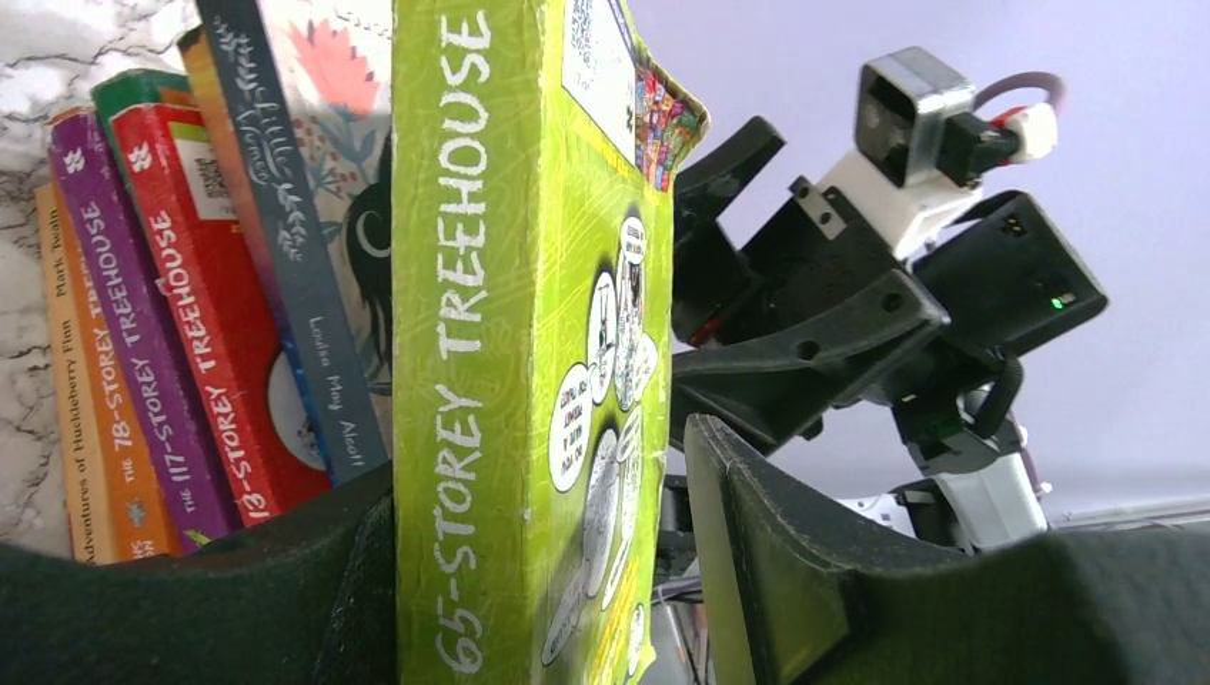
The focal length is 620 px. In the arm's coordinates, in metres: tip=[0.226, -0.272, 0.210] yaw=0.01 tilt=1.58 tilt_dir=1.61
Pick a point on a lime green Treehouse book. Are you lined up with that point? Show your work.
Lime green Treehouse book: pixel (548, 127)
Going straight down, the gripper lands at: (580, 427)
Offset right in the image ≈ -0.078 m
Offset up in the image ≈ -0.009 m (measured parallel to the ground, though from here the point appears above the landing spot)
Image right, in the arm's axes = (cos(yaw), sin(yaw)) = (cos(0.01), sin(0.01)) = (1.000, 0.010)
Image up, in the arm's axes = (-sin(yaw), cos(yaw)) = (-0.010, 1.000)
Move = offset right × image right + offset up × image up = -0.078 × (1.000, 0.010) + (-0.009) × (-0.010, 1.000) = (-0.078, -0.010) m
Target = tip + move = (0.226, -0.272) + (-0.078, -0.010) = (0.148, -0.282) m
Distance to move = √((-0.078)² + (-0.010)²) = 0.079 m
Lined up (within 0.02 m)? 0.079 ≥ 0.02, so no
